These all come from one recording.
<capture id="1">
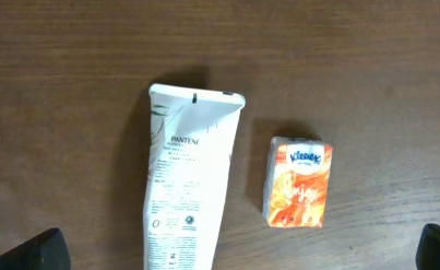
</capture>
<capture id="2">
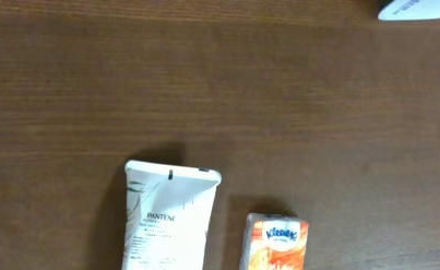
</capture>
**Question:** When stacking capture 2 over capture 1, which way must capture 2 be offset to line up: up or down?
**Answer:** up

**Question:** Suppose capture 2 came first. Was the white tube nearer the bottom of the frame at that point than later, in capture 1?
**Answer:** yes

